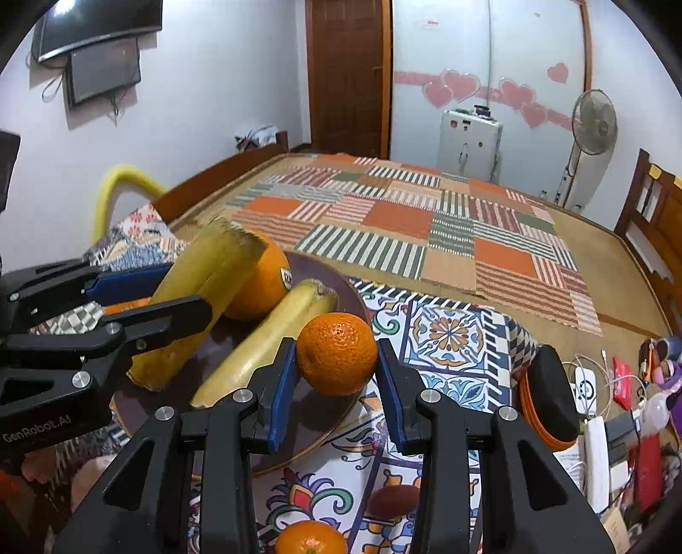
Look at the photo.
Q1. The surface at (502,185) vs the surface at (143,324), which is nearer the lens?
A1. The surface at (143,324)

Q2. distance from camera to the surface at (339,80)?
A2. 2.01 m

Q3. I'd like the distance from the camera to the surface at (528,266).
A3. 0.54 m

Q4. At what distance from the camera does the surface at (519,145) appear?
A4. 1.33 m

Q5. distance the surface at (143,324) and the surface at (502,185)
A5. 2.14 m

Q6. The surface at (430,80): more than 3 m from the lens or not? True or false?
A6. False

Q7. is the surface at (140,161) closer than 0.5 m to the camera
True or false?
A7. False

